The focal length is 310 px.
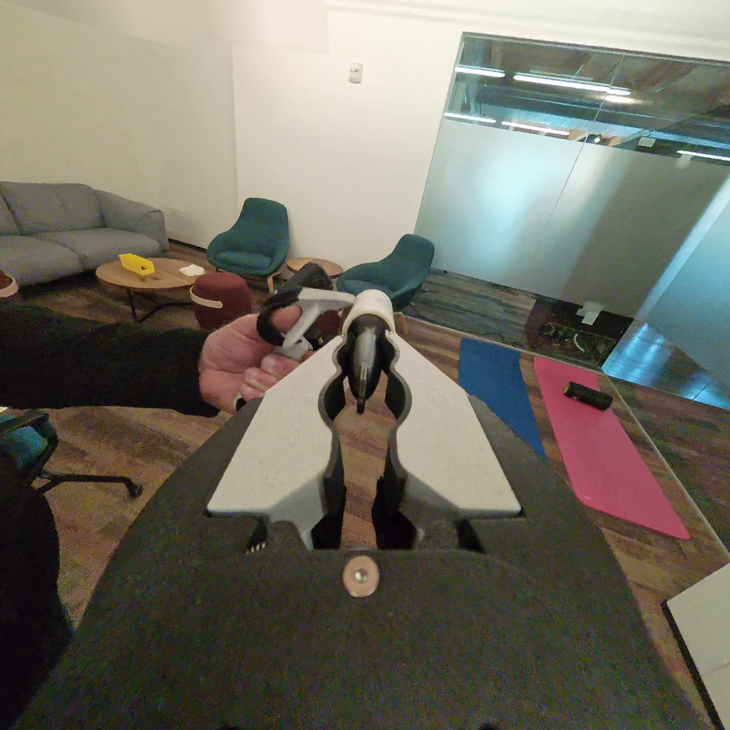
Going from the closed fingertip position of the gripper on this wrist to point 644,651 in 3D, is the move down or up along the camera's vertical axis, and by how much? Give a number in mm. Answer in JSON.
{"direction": "down", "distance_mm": 57}

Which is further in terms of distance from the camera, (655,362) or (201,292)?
(655,362)

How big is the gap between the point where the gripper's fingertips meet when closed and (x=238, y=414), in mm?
81

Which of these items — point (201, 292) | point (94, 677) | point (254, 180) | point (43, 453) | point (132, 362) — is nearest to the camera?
point (94, 677)

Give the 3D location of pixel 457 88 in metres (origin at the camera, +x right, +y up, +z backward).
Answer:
(0.788, 2.341, -2.595)

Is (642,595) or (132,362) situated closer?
(132,362)

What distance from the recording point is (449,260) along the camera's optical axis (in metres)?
3.235

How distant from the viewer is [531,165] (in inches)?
105.30

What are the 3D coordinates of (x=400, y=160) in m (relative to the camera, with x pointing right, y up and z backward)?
(0.337, 1.943, -2.906)

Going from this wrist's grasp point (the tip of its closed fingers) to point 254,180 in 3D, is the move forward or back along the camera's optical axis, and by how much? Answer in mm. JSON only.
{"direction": "forward", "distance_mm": 3275}

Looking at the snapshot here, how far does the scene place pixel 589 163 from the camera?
8.429ft

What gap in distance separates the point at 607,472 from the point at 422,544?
262.3 cm

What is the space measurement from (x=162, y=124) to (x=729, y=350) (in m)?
5.857

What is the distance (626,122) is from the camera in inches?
94.35

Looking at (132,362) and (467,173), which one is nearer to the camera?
(132,362)

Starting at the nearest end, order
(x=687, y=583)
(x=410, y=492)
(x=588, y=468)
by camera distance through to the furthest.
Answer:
(x=410, y=492)
(x=687, y=583)
(x=588, y=468)

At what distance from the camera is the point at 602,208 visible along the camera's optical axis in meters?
2.687

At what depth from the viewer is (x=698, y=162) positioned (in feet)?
7.872

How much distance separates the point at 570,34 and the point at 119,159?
4658mm

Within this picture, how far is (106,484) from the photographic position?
139.8 cm

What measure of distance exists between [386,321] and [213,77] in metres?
4.589

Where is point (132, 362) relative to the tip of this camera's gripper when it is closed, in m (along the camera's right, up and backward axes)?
(-0.240, -0.013, -0.163)

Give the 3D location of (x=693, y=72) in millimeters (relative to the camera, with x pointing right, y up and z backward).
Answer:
(2320, 2070, -2164)

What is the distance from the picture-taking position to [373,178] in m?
3.050

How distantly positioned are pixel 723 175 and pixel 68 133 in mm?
5969

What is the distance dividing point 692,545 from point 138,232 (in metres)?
5.179

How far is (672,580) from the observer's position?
1484 mm
